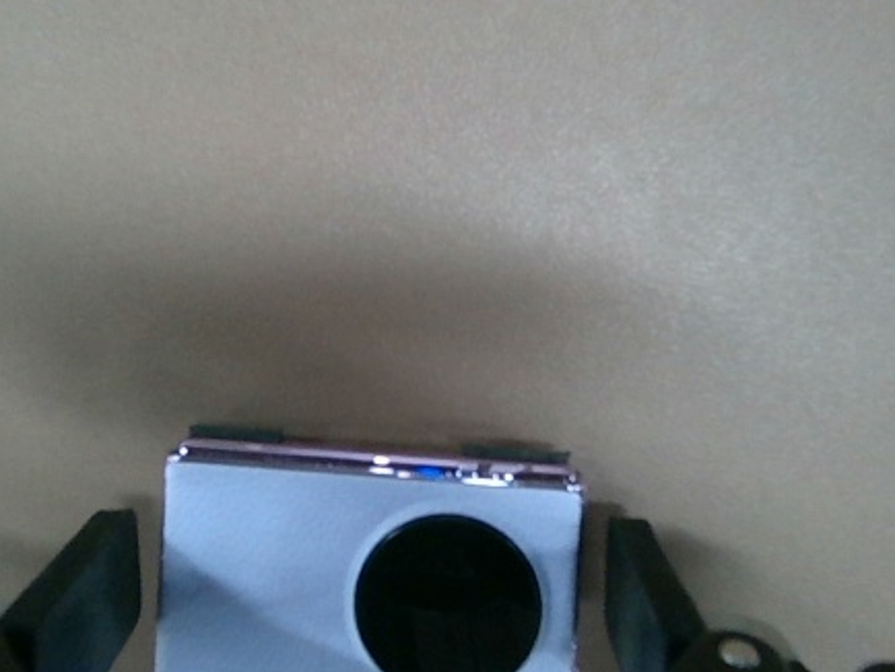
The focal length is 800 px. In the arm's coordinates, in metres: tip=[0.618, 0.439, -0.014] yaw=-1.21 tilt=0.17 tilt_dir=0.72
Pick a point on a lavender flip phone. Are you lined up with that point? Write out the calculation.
Lavender flip phone: at (370, 590)
Where the gripper would land: (379, 534)
Error right in the image ≈ 0.002 m
Error up in the image ≈ -0.001 m
Image right, in the arm's axes = (cos(yaw), sin(yaw)) = (cos(-1.21), sin(-1.21)) = (0.353, -0.936)
Image up, in the arm's axes = (-sin(yaw), cos(yaw)) = (0.936, 0.353)
Move = error right × image right + error up × image up = 0.002 × (0.353, -0.936) + (-0.001) × (0.936, 0.353) = (0.000, -0.002) m
Goal = tip + move = (0.618, 0.439) + (0.000, -0.002) = (0.618, 0.437) m
Length of the move = √(0.000² + (-0.002)²) = 0.002 m
Lined up (within 0.02 m)? 0.002 < 0.02, so yes
